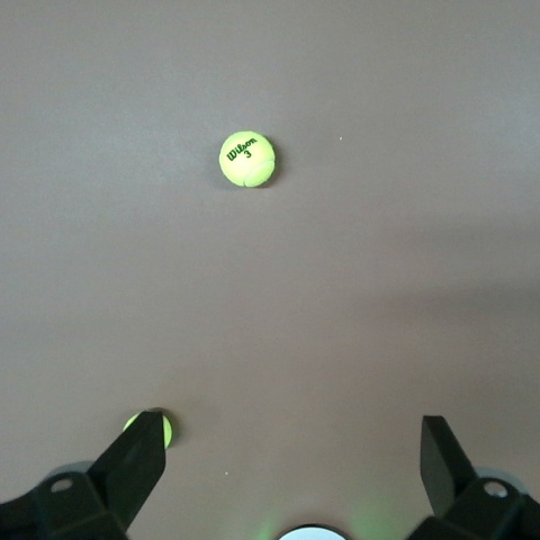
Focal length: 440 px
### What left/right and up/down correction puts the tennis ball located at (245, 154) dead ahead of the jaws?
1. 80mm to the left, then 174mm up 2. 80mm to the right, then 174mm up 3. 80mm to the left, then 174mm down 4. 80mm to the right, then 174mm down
1.

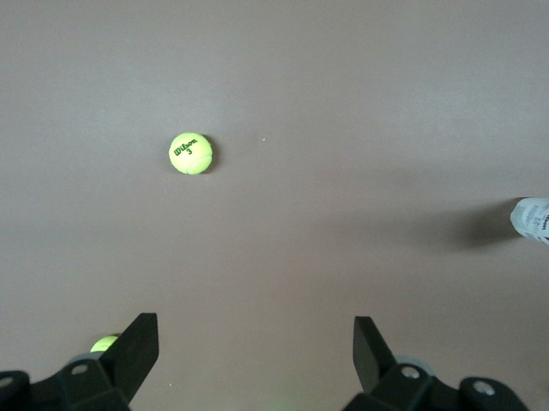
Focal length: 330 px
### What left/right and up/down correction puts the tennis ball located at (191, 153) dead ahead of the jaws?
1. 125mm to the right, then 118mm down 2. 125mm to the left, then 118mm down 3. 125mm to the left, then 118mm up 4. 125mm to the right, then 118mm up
3.

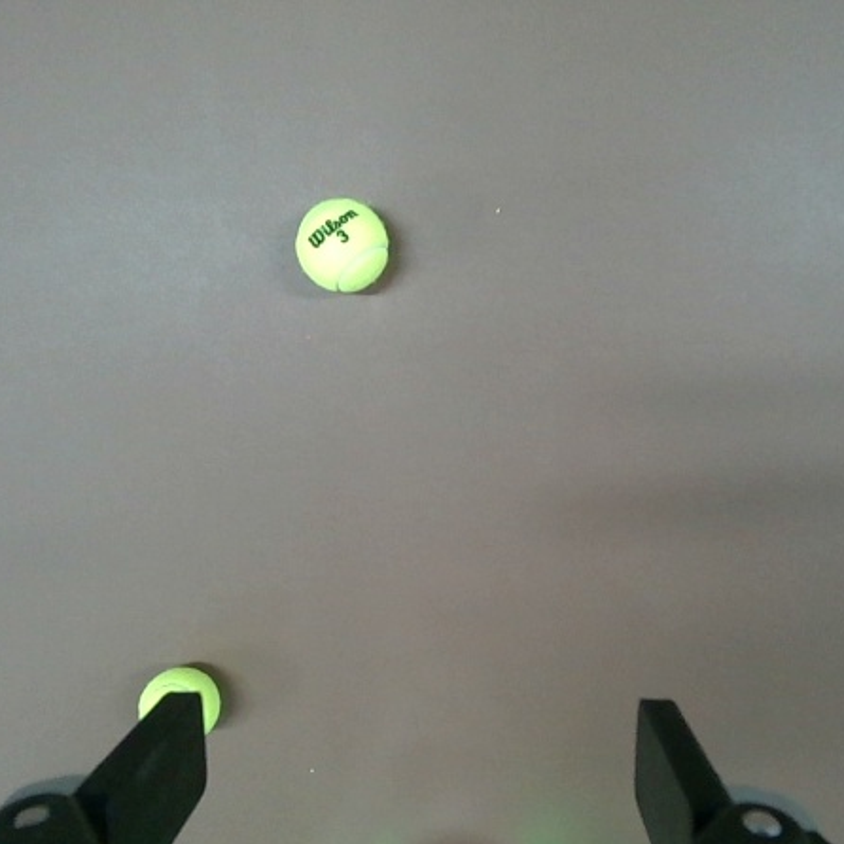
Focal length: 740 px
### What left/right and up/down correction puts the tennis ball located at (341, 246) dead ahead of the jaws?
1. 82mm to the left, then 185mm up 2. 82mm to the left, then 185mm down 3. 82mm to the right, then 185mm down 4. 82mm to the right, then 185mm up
1.

